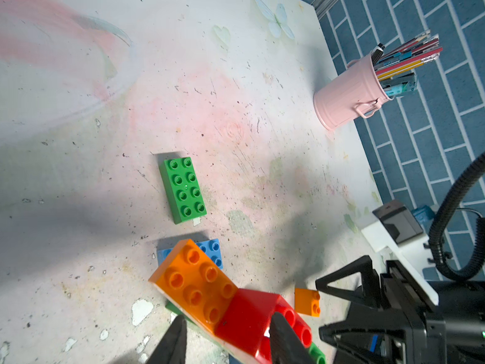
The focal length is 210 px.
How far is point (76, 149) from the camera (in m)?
0.191
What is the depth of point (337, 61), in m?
0.617
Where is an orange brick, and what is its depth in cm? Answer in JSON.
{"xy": [189, 277], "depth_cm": 12.0}
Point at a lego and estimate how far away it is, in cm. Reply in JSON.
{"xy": [178, 176], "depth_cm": 21.7}
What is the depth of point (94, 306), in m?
0.176
